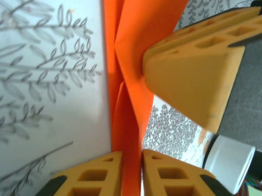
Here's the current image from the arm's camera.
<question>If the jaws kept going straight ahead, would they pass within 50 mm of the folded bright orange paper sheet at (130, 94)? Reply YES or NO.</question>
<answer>YES.</answer>
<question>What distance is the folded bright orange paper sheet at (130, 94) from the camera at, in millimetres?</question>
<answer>83</answer>
